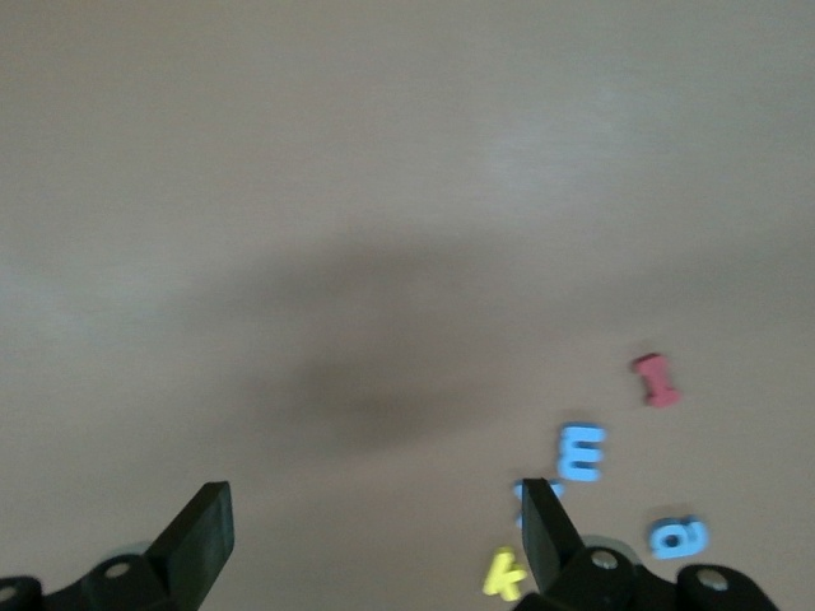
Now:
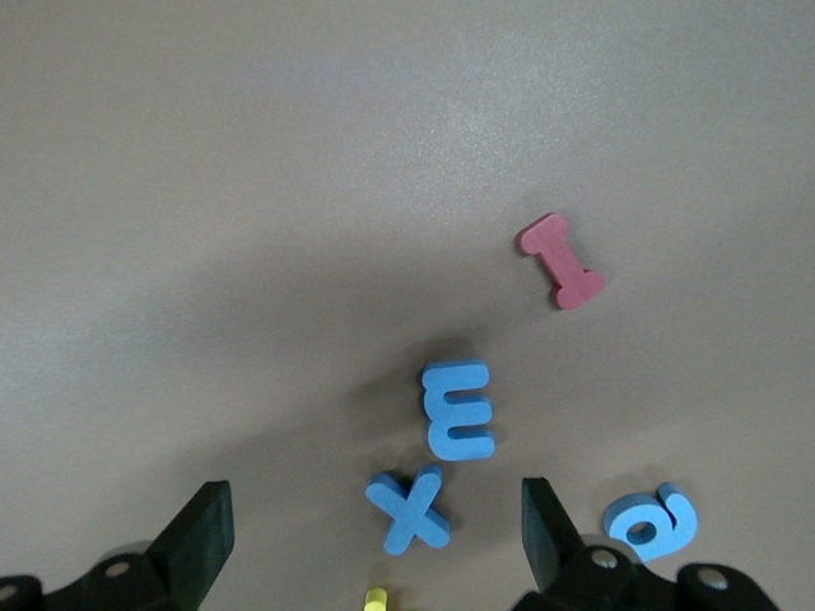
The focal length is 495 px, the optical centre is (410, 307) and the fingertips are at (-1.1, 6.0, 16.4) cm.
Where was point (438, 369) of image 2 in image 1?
[572, 427]
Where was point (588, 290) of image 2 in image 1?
[670, 400]
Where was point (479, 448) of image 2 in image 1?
[585, 475]
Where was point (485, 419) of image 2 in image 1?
[593, 459]
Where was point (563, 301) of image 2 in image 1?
[652, 402]
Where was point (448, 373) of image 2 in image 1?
[577, 430]
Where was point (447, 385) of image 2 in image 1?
[575, 437]
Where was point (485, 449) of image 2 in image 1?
[590, 477]
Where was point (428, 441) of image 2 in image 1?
[556, 466]
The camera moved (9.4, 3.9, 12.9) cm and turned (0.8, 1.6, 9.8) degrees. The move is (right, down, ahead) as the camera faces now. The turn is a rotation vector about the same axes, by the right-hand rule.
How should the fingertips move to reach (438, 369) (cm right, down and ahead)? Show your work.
Match in image 1: (572, 427)
Lens distortion: small
With the camera's turn undone = (572, 427) rotated by (-0.8, -1.6, -9.8) degrees = (576, 405)
Disparity in x = 576 - 438 = 138 px
Pixels from centre = 576 - 410 = 166 px
Depth = (focal length * move right - pixels from centre * move ahead) / disparity = (495 * 9.4 - 166 * 12.9) / 138 = (4653 - 2141.4) / 138 = 2511.6 / 138 = 18.2 cm
Right of the camera = (x - centre x) * depth / focal length = (438 - 410) * 18.2 / 495 = 1.0 cm
Down from the camera = (y - centre y) * depth / focal length = (369 - 307) * 18.2 / 495 = 2.3 cm
Offset = (right, down, depth) - fingertips = (1.0, 2.3, 18.2) - (-1.1, 6.0, 16.4) = (2.1, -3.7, 1.8) cm
If I closed now, would that point be between the fingertips? no
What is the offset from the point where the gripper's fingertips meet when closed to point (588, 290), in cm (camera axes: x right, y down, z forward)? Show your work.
Match in image 1: (670, 400)
Lens distortion: small
With the camera's turn undone = (670, 400) rotated by (-0.8, -1.6, -9.8) degrees = (666, 362)
Disparity in x = 666 - 588 = 78 px
Pixels from centre = 666 - 410 = 256 px
Depth = (focal length * move right - pixels from centre * move ahead) / disparity = (495 * 9.4 - 256 * 12.9) / 78 = (4653 - 3302.4) / 78 = 1350.6 / 78 = 17.3 cm
Right of the camera = (x - centre x) * depth / focal length = (588 - 410) * 17.3 / 495 = 6.2 cm
Down from the camera = (y - centre y) * depth / focal length = (290 - 307) * 17.3 / 495 = -0.6 cm
Offset = (right, down, depth) - fingertips = (6.2, -0.6, 17.3) - (-1.1, 6.0, 16.4) = (7.3, -6.6, 0.9) cm
If I closed now, would that point be between the fingertips? no
